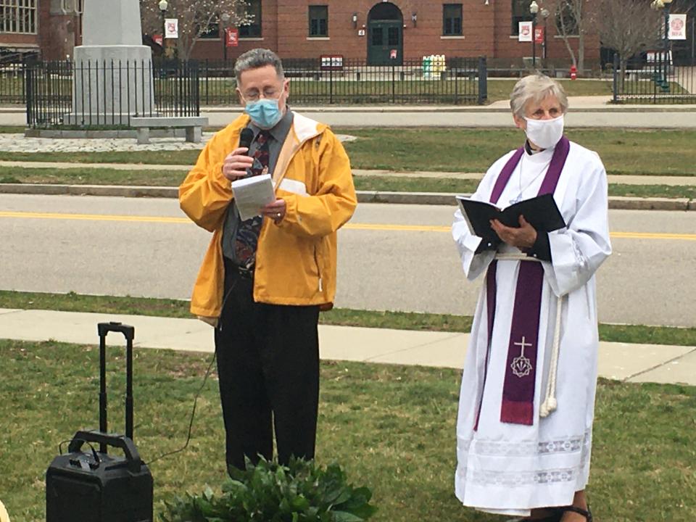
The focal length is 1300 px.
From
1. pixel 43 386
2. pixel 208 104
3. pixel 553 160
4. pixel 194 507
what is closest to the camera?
pixel 194 507

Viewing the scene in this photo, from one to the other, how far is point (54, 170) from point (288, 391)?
56.7 ft

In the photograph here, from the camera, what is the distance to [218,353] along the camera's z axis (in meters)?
5.16

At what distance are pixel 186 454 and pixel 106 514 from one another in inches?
83.6

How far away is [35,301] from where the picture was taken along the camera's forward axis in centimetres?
1089

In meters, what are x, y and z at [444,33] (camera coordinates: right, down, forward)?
(5.46, -12.82, 73.38)

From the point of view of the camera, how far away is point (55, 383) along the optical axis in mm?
7941

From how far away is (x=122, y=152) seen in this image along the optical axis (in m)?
24.8

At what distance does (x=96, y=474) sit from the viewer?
436cm

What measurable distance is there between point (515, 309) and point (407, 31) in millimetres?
69599

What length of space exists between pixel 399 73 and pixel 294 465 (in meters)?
47.0

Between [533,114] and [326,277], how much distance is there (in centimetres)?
102

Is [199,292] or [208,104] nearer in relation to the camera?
[199,292]

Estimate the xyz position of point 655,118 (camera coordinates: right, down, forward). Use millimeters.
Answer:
(7775, -3599, 32875)

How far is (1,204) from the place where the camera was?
17.8m

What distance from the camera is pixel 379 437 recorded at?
6777 millimetres

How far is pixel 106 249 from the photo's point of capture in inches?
543

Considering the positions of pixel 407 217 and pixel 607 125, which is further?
pixel 607 125

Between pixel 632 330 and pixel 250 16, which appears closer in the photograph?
pixel 632 330

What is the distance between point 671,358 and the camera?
860 cm

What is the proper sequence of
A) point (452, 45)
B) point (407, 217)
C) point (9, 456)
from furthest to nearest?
1. point (452, 45)
2. point (407, 217)
3. point (9, 456)

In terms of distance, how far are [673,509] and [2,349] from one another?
197 inches

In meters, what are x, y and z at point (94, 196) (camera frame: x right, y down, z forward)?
(-3.72, -0.95, 19.12)
